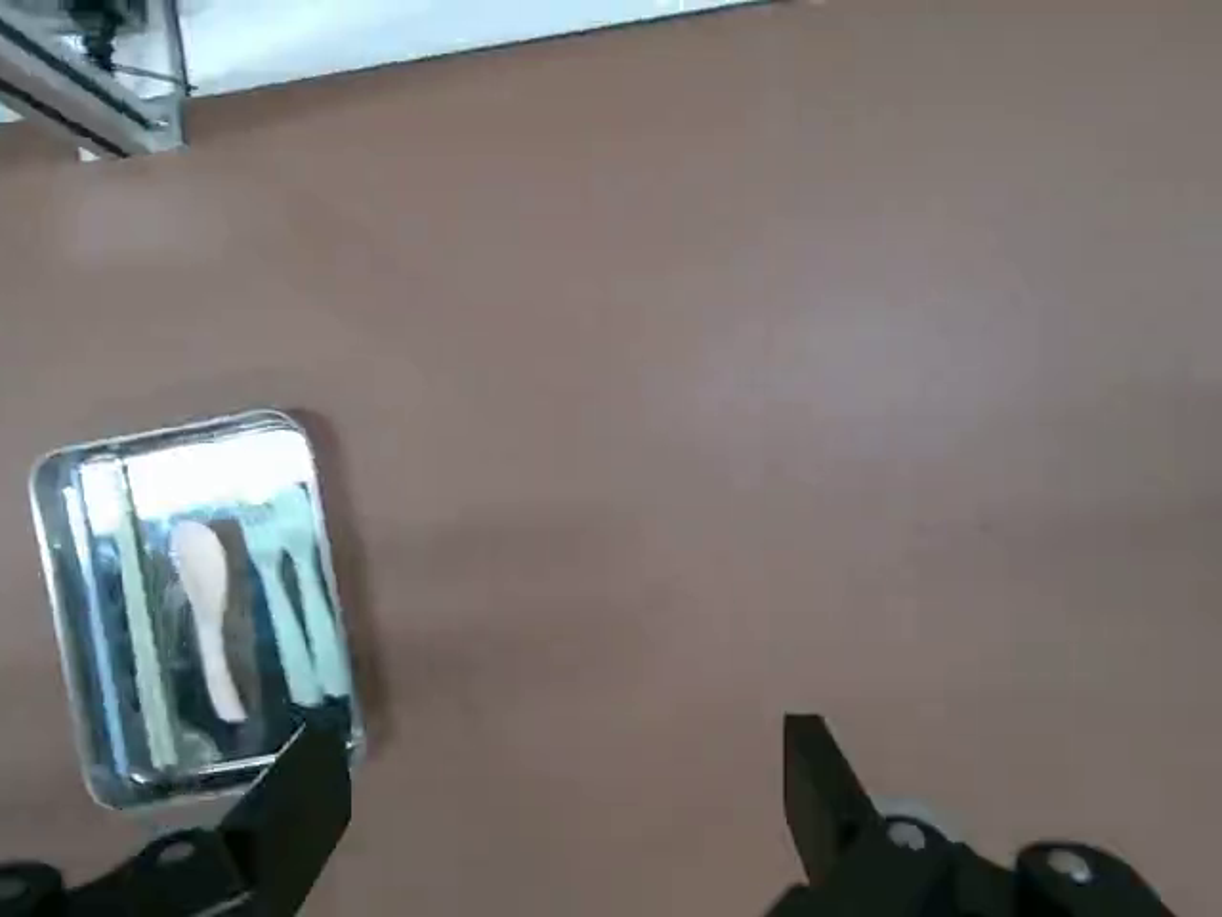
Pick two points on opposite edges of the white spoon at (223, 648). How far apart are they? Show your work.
Physical size ≈ 15.1 cm
Edge pixels: (189, 521), (243, 720)
Size in pixels = sqrt((243 - 189)^2 + (720 - 521)^2) = 206 px
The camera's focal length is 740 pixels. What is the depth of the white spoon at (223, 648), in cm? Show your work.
Distance from the camera = focal length * physical size / size in pixels = 740 * 15.1 / 206 = 54.2 cm
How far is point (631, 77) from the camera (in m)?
0.524
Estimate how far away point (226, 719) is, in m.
0.539
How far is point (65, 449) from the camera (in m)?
0.525
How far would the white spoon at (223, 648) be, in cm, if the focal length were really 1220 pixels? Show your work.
Distance from the camera = focal length * physical size / size in pixels = 1220 * 15.1 / 206 = 89.4 cm
